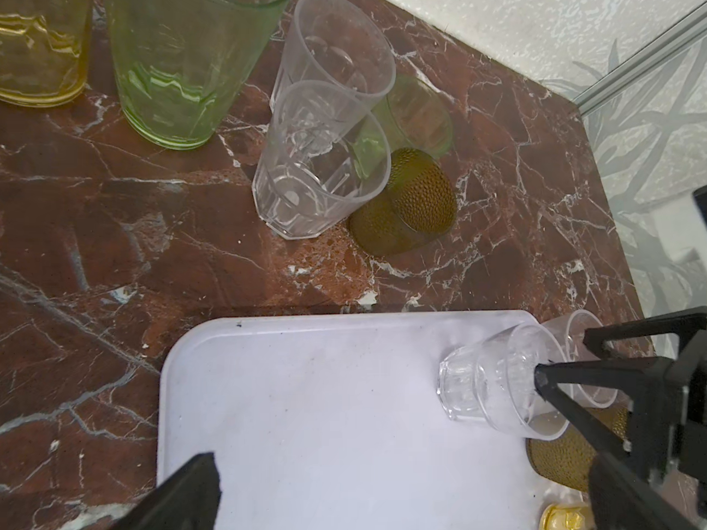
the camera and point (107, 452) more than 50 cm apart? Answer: Nope.
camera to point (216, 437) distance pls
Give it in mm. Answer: The depth is 245 mm.
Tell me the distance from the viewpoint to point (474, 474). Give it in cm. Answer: Around 32.2 cm.
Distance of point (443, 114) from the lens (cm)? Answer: Maybe 46.1 cm.
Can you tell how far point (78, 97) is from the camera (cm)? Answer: It's 27.3 cm away.
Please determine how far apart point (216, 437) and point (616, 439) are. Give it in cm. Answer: Around 23.6 cm.
